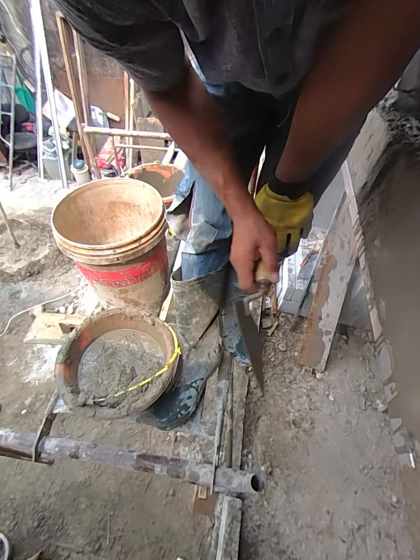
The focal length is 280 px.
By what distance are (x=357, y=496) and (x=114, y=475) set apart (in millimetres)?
1810

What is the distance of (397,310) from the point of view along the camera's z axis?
41.6 centimetres

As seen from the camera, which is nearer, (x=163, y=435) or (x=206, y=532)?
(x=206, y=532)

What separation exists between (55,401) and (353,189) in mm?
991

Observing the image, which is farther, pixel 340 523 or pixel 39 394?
pixel 39 394

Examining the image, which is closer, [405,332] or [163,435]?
[405,332]

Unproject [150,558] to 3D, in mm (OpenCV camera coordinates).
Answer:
(-390, 1817, 1803)

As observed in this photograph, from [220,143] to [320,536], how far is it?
2.573 metres

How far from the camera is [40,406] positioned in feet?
7.680

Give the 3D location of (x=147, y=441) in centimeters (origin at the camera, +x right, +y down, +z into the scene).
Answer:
(-49.2, 128.2, 219.6)

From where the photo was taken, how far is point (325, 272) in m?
2.523

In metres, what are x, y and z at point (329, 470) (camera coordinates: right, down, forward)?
(0.921, 1.461, 2.125)

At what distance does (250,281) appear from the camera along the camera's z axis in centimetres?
43.5

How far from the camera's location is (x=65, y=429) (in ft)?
7.097

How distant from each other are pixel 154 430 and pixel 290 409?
1158mm

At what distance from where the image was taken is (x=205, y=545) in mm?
1848

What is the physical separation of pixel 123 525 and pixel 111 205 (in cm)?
217.2

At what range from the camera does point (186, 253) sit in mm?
658

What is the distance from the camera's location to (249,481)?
26.97 inches

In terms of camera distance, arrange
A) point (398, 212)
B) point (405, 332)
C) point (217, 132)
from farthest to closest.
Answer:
point (398, 212) > point (217, 132) > point (405, 332)

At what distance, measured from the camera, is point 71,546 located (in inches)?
70.87

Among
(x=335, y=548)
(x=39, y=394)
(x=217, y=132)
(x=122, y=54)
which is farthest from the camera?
(x=39, y=394)

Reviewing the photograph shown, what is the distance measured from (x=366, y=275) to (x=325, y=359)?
2.375 meters
